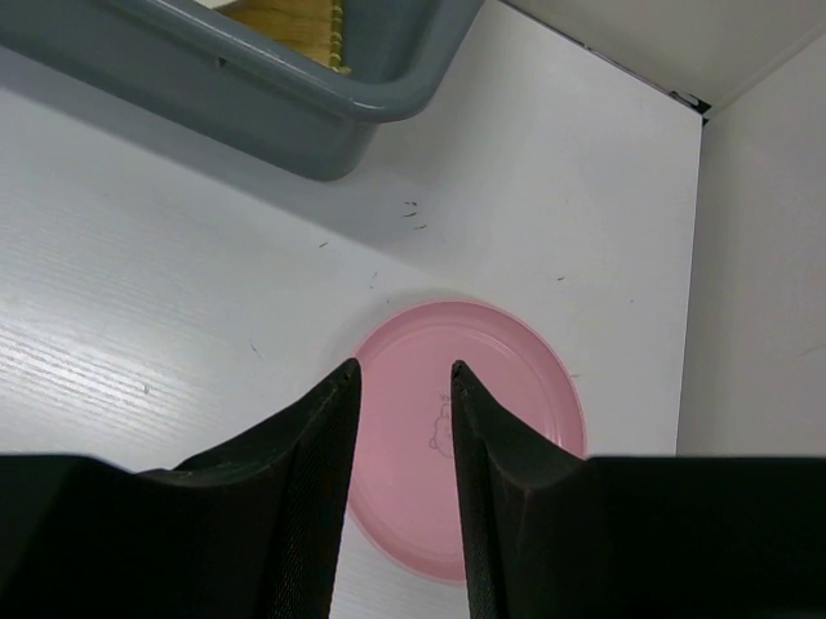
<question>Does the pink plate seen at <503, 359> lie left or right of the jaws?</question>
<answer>right</answer>
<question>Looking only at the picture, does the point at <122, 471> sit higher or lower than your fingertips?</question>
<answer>lower</answer>
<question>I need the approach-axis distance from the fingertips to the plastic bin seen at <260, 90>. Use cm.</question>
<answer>21.1 centimetres</answer>
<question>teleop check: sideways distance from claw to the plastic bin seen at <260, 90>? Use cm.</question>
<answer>left 9.4 centimetres</answer>
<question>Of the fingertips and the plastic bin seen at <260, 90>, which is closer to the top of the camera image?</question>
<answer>the plastic bin seen at <260, 90></answer>
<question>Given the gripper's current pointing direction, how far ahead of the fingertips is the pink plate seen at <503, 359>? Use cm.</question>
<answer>15.0 centimetres</answer>
